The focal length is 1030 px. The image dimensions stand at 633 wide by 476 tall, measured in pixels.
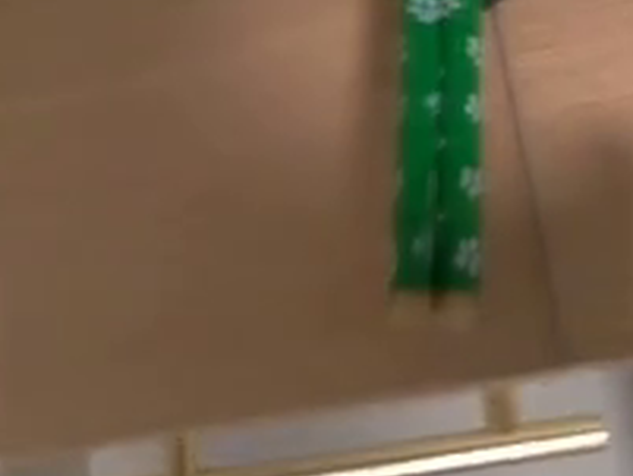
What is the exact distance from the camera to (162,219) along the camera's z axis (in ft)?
0.647

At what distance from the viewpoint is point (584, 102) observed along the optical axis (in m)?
0.196

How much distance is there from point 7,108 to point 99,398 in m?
0.061

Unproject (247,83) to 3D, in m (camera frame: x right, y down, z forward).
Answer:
(-0.014, -0.030, 0.203)

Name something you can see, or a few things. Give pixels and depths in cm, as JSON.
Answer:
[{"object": "chopsticks", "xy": [439, 86], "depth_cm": 19.6}]

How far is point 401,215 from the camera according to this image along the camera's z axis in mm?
192

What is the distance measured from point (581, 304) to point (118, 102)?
96 mm

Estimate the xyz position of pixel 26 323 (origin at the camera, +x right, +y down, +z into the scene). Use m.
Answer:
(-0.055, 0.016, 0.194)

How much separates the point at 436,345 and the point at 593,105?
54mm

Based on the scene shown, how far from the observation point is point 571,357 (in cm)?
18.6

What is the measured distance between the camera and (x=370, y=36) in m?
0.204

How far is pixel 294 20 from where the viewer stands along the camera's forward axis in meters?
0.206

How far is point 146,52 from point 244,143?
28 millimetres

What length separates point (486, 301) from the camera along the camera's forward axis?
0.190m

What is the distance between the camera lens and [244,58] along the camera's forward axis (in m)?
0.204
